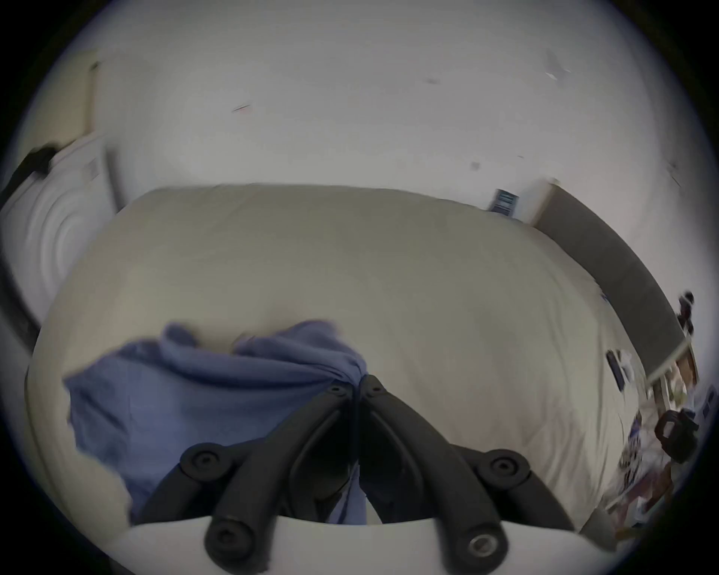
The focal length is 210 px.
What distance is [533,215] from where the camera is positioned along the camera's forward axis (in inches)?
38.81

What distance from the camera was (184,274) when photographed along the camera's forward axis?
286 millimetres

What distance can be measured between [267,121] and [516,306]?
925 mm

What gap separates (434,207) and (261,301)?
697 millimetres

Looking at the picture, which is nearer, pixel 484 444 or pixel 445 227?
pixel 484 444

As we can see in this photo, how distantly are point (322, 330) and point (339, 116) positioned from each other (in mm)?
715

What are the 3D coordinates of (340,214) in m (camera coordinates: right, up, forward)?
(-0.049, 0.192, 0.528)

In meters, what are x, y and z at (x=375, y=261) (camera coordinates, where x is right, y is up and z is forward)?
(0.030, 0.053, 0.410)

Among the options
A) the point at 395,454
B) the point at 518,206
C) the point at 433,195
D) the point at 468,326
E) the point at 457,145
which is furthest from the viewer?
the point at 518,206

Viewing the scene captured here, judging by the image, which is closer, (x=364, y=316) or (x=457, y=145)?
(x=364, y=316)

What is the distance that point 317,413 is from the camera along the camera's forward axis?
0.243ft

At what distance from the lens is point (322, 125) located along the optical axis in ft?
1.928

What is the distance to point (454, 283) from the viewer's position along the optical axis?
0.414 meters

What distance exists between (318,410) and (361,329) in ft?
0.717

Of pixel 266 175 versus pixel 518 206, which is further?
pixel 518 206

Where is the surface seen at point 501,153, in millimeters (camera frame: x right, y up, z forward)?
(682, 649, 733)

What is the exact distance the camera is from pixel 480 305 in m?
0.384

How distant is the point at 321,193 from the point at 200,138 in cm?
53.2

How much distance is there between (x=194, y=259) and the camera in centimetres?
31.4

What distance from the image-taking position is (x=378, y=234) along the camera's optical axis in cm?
48.5

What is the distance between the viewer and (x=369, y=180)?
30.35 inches

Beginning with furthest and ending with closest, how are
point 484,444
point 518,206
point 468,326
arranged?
point 518,206, point 468,326, point 484,444
